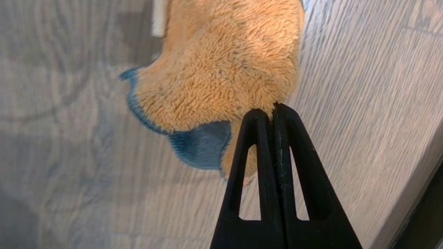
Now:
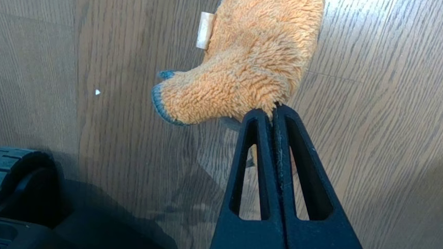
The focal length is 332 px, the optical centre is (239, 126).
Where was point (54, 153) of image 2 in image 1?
out of view
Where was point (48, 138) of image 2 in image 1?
out of view
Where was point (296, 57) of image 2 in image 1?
moved
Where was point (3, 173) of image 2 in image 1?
out of view
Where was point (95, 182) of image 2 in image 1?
out of view
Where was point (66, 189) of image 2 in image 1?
out of view
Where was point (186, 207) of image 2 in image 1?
out of view
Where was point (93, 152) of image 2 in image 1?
out of view
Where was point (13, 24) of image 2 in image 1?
out of view
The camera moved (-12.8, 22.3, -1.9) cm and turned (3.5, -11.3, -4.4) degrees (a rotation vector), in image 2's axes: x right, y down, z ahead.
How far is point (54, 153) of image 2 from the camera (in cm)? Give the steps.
In image 1: out of view, so can't triangulate
Depth ≈ 50.9 cm
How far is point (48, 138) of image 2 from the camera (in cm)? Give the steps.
In image 1: out of view, so can't triangulate
Depth ≈ 49.9 cm
